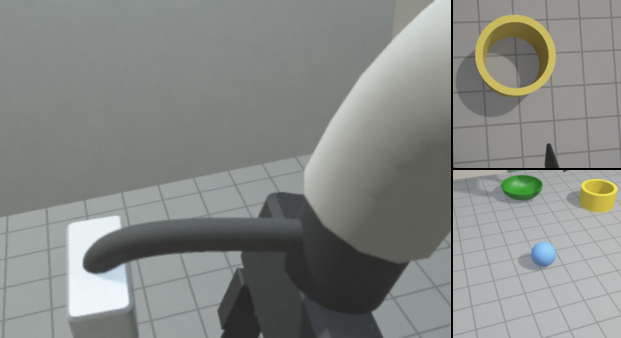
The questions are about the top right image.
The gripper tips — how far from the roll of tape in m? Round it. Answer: 0.16
